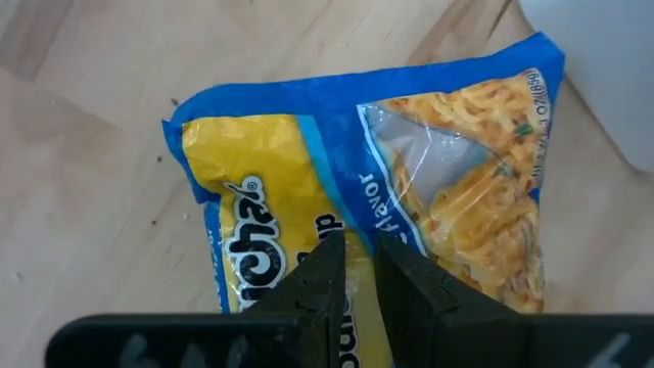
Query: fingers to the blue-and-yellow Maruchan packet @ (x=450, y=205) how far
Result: Roughly 3.2 cm
